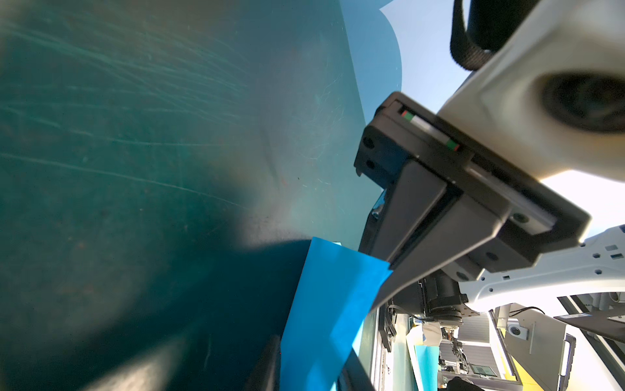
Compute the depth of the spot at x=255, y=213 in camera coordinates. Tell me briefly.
128 mm, roughly.
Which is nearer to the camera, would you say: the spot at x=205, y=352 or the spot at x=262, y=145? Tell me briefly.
the spot at x=205, y=352
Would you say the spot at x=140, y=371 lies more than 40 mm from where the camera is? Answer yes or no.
yes
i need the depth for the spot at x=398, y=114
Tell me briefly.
Estimated at 107 mm.
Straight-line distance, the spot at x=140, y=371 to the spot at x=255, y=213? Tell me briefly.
I'd say 77 mm.
